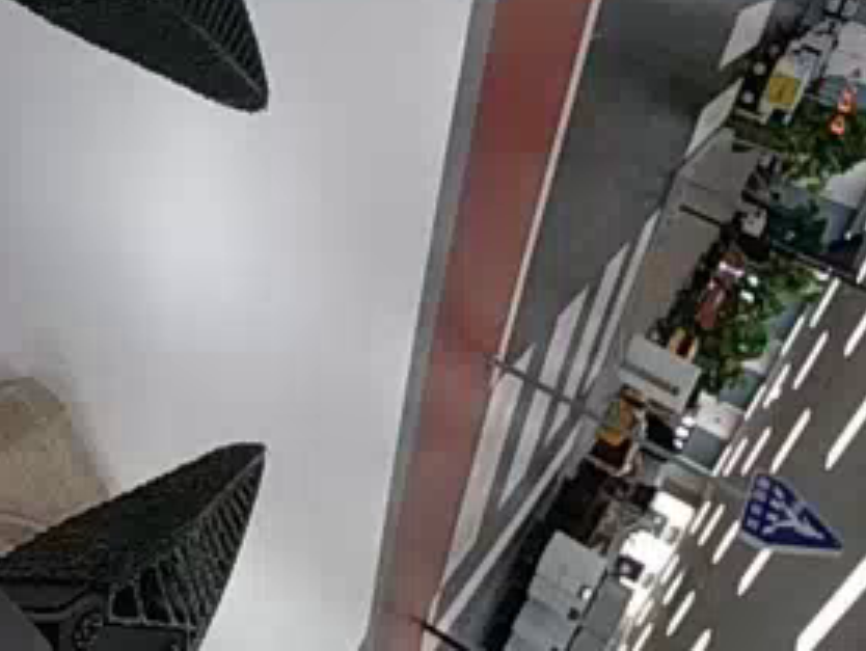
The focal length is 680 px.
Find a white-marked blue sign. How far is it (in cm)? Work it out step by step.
Location: (786, 527)
Edge pixels: (746, 505), (832, 533)
Apparent span = √((832 - 746)² + (533 - 505)²) = 90 px
Actual span ≈ 43.5 cm
Depth = focal length · actual span / apparent span = 680 · 43.5 / 90 = 328.7 cm
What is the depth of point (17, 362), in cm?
29.5
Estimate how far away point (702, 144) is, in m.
7.210
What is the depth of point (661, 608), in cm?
1010.4
